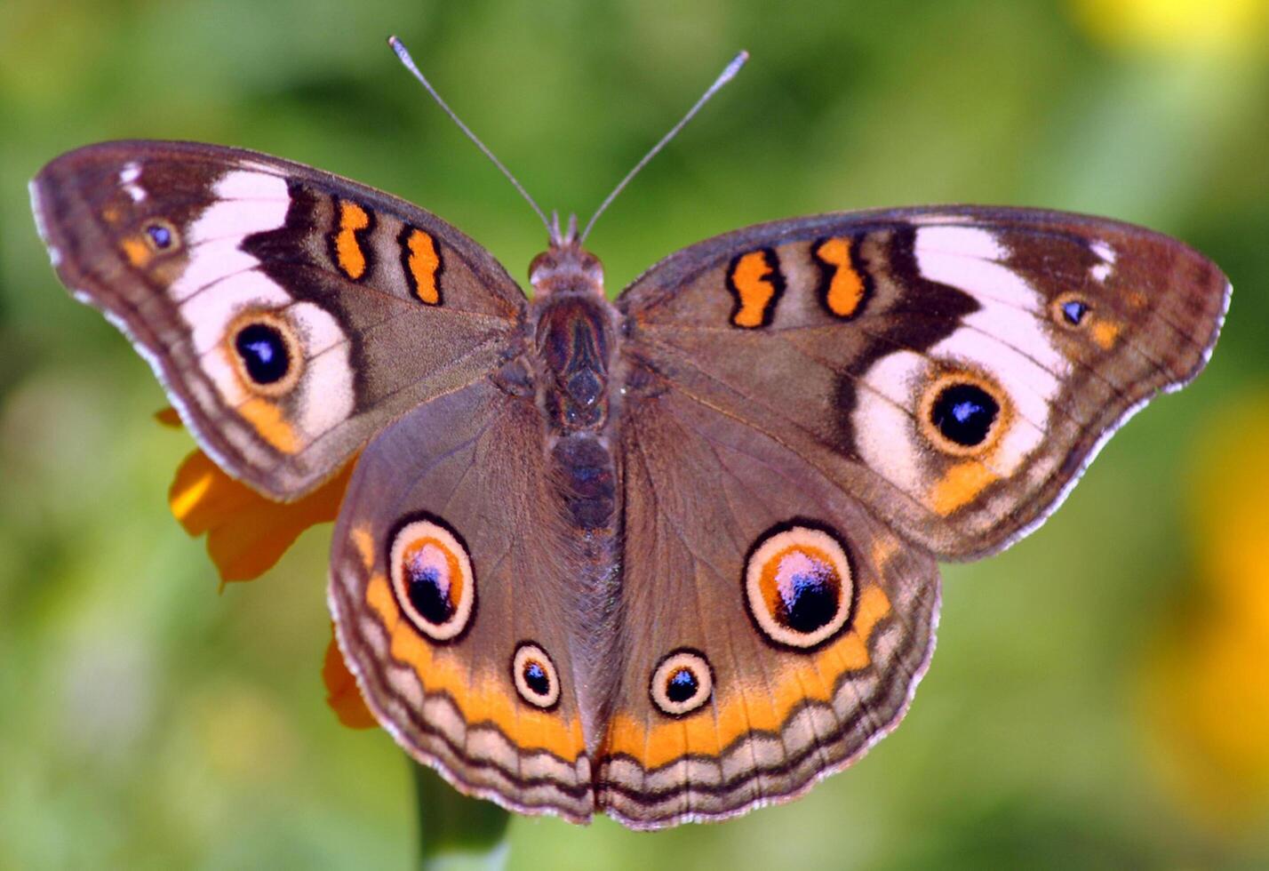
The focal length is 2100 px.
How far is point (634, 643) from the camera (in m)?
0.097
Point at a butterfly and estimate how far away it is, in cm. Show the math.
Position in the image: (627, 453)
Edges: (59, 275), (1062, 489)
Size in pixels = √((1062 − 59)² + (489 − 275)²) = 1026 px
True size ≈ 4.7 cm
Depth = focal length × true size ÷ size in pixels = 2100 × 4.7 ÷ 1026 = 9.6 cm
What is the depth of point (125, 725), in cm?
13.1
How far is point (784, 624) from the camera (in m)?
0.097
